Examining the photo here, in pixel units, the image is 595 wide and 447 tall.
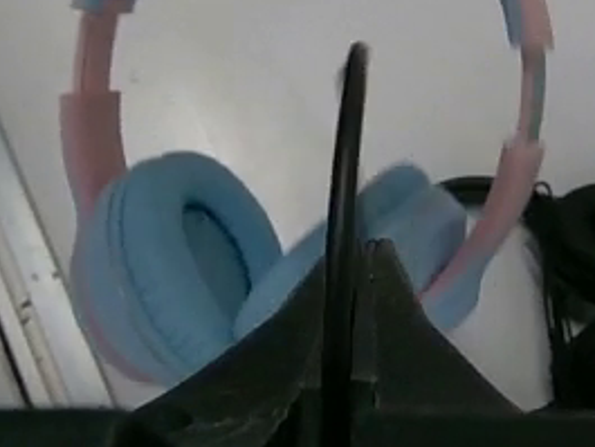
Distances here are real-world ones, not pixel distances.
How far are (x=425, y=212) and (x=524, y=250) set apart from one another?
0.761ft

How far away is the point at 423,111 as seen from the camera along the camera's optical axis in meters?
0.55

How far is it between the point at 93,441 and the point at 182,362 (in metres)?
0.26

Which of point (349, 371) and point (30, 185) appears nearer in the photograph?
point (349, 371)

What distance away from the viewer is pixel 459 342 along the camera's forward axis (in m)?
0.49

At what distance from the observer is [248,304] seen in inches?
11.79

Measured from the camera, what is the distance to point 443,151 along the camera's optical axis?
536 mm

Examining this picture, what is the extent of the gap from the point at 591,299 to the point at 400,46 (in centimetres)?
20.4

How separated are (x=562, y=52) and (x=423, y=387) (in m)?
0.52

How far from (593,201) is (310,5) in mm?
225

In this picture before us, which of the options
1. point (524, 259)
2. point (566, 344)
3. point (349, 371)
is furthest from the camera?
point (524, 259)

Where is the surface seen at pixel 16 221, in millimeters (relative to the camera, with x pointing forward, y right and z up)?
(534, -161, 3)

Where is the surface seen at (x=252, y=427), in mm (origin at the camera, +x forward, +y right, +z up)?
(73, -3, -16)

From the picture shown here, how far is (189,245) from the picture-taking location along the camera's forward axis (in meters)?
0.32

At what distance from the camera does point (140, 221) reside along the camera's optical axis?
299 millimetres

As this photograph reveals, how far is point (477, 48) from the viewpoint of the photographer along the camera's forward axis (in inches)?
22.05

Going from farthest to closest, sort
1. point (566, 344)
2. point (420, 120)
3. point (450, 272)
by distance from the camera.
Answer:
point (420, 120) > point (566, 344) > point (450, 272)

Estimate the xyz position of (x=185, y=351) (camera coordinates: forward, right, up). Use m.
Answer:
(0.289, -0.035, -0.040)

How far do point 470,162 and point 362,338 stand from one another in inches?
17.69

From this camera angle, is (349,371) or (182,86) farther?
(182,86)

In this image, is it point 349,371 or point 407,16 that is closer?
point 349,371

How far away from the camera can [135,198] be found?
0.30 metres

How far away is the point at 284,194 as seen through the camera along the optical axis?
1.739ft
